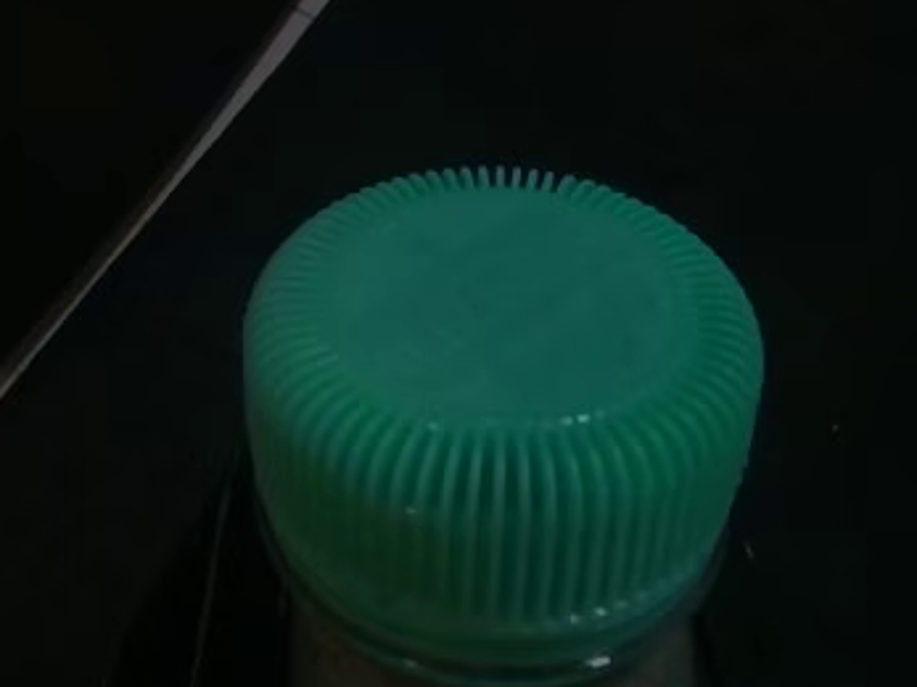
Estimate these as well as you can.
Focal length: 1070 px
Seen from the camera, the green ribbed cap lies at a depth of 65 millimeters.
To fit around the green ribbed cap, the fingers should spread 31 millimeters.
